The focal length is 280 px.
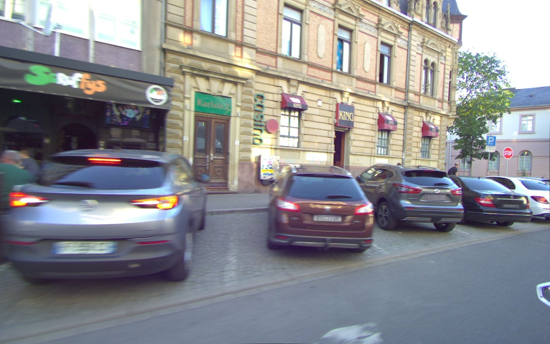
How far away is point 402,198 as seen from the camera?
6.51 metres

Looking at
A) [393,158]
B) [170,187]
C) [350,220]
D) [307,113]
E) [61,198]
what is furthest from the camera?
[393,158]

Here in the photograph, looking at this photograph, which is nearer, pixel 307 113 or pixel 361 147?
pixel 307 113

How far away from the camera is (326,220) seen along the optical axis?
432cm

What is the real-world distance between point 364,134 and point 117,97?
40.9ft

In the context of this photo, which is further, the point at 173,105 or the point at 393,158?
the point at 393,158

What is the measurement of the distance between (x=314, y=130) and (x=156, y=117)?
7.36m

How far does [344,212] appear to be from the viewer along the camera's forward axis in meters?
4.33

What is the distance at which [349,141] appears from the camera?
15.2 meters

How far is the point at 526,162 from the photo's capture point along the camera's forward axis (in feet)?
115

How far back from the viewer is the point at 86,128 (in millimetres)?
11214

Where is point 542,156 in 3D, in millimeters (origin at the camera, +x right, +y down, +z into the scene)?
(31914, -2014, 33873)

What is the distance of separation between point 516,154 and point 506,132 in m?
2.81

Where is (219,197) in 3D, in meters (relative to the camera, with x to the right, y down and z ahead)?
(-2.05, 0.78, 10.01)

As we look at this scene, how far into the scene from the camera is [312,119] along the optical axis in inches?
547

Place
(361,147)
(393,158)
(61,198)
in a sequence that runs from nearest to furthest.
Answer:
(61,198) < (361,147) < (393,158)

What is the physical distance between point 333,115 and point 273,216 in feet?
36.5

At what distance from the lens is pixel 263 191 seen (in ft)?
41.0

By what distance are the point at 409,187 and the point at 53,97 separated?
996 centimetres

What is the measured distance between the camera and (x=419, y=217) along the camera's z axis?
6.46 metres

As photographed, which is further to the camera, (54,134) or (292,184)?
(54,134)

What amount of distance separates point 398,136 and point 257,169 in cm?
1010

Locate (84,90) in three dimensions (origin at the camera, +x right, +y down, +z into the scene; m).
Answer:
(-4.76, -1.99, 6.97)
